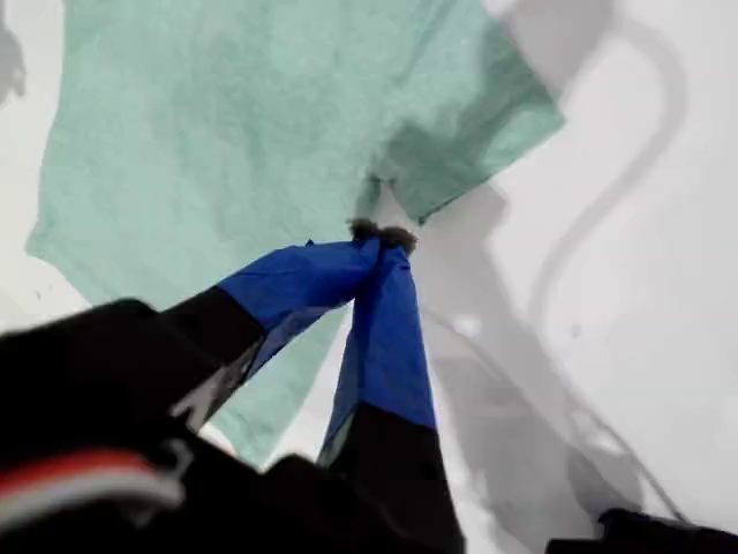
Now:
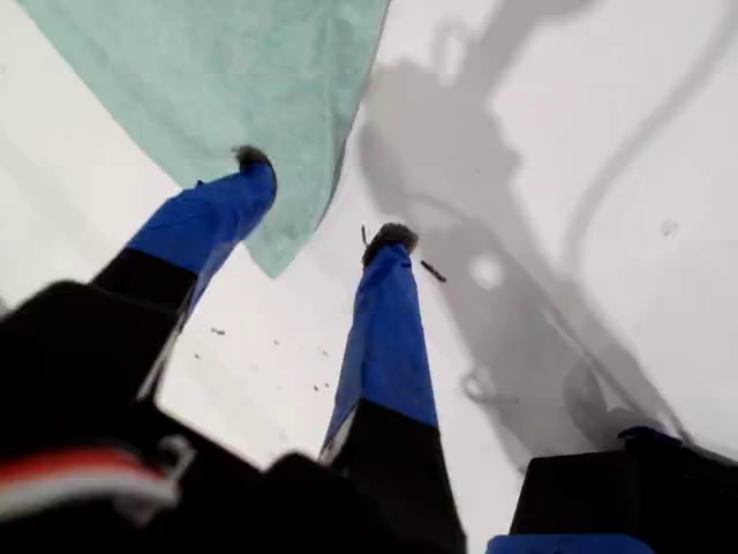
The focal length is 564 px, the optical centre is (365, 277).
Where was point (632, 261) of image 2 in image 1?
[562, 365]
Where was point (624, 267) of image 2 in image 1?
[558, 370]
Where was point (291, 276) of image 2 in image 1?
[303, 427]
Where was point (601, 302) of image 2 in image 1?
[550, 403]
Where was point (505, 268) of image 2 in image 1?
[470, 388]
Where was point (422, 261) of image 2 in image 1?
hidden
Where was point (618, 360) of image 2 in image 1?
[578, 450]
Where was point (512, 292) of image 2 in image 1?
[481, 407]
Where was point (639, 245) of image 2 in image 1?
[563, 351]
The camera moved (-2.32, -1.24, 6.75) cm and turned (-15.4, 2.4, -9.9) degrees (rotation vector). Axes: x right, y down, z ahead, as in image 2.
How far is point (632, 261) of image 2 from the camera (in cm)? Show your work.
Same point in image 1: (562, 365)
Lens distortion: small
Without the rotation = (562, 365) rotated by (15.4, -2.4, 9.9) degrees = (529, 243)
Parallax in x = 529 - 632 = -103 px
Pixels from centre = 529 - 365 = 164 px
Depth = (focal length × move right - pixels from centre × move ahead) / parallax = (564 × (-2.32) - 164 × 6.75) / (-103) = (-1308.48 - 1107) / (-103) = -2415.48 / (-103) = 23.5 cm
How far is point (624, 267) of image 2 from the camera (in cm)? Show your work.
Same point in image 1: (558, 370)
Lens distortion: small
Without the rotation = (558, 370) rotated by (15.4, -2.4, 9.9) degrees = (524, 247)
Parallax in x = 524 - 624 = -100 px
Pixels from centre = 524 - 365 = 159 px
Depth = (focal length × move right - pixels from centre × move ahead) / parallax = (564 × (-2.32) - 159 × 6.75) / (-100) = (-1308.48 - 1073.25) / (-100) = -2381.73 / (-100) = 23.8 cm
